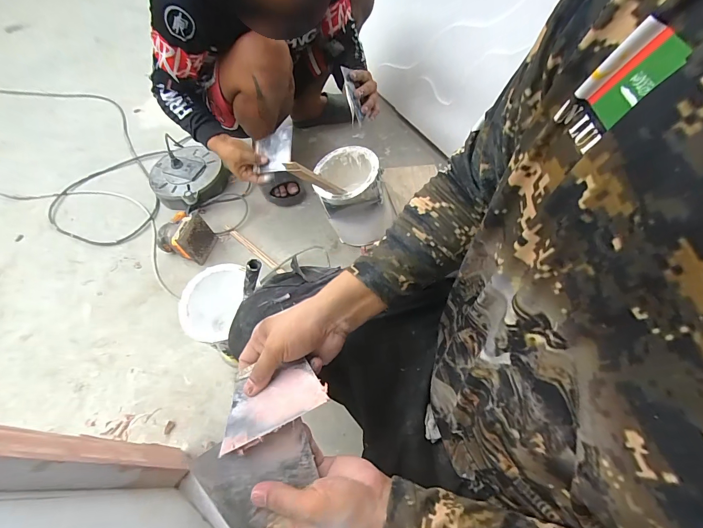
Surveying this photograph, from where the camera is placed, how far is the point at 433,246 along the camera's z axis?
0.406 m

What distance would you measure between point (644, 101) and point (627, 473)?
0.688 ft

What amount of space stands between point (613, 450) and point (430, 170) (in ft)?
3.136

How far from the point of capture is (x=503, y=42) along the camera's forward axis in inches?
35.32

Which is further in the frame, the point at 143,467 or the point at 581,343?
the point at 143,467

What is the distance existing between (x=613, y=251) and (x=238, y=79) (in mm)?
760

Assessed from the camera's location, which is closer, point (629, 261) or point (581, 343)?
point (629, 261)

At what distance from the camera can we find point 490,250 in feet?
1.092

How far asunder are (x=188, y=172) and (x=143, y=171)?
21.6cm

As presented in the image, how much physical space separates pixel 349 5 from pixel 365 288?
0.806 m

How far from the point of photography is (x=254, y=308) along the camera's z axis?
50.4 centimetres

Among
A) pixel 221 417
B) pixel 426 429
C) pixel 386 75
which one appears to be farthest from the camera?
pixel 386 75

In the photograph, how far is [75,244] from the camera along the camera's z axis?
38.52 inches

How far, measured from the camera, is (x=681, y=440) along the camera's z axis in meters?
0.189

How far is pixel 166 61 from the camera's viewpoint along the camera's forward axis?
0.711 m

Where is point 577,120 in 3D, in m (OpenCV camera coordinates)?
(0.138, -0.089, 0.223)

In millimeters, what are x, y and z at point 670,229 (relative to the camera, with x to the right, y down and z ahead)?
(156, -17, 181)

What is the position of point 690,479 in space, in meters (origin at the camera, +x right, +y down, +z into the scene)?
(0.170, 0.108, 0.188)

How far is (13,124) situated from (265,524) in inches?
68.40

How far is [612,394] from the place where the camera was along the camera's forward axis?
21.9 centimetres

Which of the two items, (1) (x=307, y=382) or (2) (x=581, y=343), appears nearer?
(2) (x=581, y=343)

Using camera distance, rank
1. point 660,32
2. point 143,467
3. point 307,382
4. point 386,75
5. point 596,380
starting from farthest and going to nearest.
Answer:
point 386,75 → point 143,467 → point 307,382 → point 596,380 → point 660,32

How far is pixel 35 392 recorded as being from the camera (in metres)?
0.763
